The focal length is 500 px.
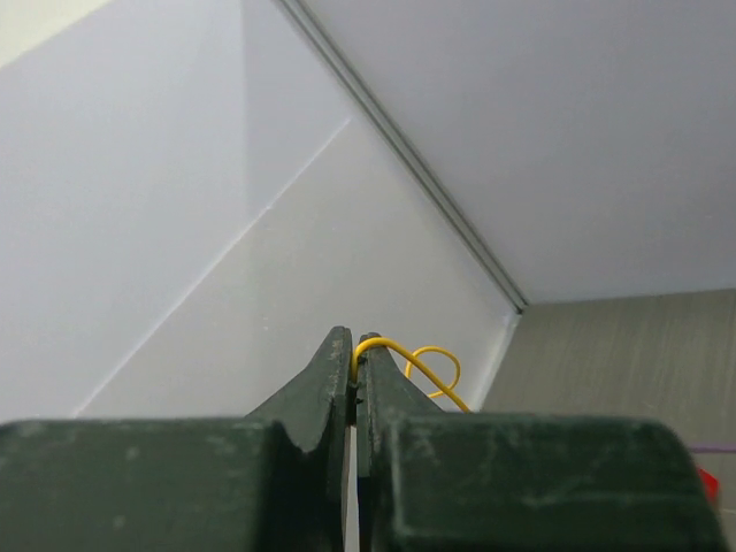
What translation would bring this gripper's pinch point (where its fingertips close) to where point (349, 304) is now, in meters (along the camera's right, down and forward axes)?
(-0.029, 0.031, 0.728)

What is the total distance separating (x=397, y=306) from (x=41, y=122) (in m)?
0.626

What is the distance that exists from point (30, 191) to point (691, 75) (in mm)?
869

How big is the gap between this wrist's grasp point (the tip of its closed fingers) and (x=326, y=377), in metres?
0.047

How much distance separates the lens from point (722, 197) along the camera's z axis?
0.750 meters

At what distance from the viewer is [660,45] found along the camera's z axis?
0.649 m

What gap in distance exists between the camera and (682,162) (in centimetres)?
74.5

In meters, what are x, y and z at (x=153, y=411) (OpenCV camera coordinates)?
(-0.291, 0.183, 0.663)

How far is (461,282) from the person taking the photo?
3.494ft

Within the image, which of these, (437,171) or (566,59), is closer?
(566,59)

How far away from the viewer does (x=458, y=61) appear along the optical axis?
80.9 centimetres

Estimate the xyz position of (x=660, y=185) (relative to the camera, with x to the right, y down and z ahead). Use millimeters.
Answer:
(462, -143, 788)

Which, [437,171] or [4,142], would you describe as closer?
[4,142]

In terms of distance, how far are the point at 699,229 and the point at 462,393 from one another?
0.509 meters

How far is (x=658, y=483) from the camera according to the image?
0.105 ft

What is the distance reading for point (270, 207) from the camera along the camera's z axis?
0.811 metres

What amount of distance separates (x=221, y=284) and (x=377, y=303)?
0.972ft

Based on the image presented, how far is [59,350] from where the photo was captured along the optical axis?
2.004 feet

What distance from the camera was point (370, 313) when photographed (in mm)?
903

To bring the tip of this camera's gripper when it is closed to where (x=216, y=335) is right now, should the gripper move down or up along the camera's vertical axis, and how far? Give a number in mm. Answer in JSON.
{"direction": "down", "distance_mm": 69}

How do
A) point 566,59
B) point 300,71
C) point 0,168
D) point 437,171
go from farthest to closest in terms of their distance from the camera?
point 437,171 > point 300,71 > point 566,59 > point 0,168

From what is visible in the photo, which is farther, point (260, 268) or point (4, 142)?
point (260, 268)

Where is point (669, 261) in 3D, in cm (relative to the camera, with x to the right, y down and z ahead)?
(53.0, -2.5, 87.6)

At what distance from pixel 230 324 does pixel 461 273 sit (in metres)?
0.527

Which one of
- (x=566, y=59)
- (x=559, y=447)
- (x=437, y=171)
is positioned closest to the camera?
(x=559, y=447)

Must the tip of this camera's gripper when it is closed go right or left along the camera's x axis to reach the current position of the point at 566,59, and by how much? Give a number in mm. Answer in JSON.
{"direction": "right", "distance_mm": 292}

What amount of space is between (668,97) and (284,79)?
0.594 meters
